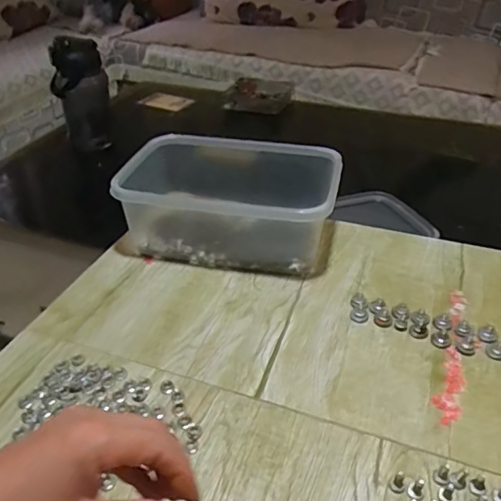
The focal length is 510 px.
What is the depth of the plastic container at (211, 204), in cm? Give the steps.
Edge pixels: (109, 190), (331, 213)
Physical size ~ 27.2 cm
Size in the image = sqrt((331 - 109)**2 + (213 - 190)**2) = 223 px
Distance from the camera = focal length * physical size / size in the image = 510 * 27.2 / 223 = 62.2 cm
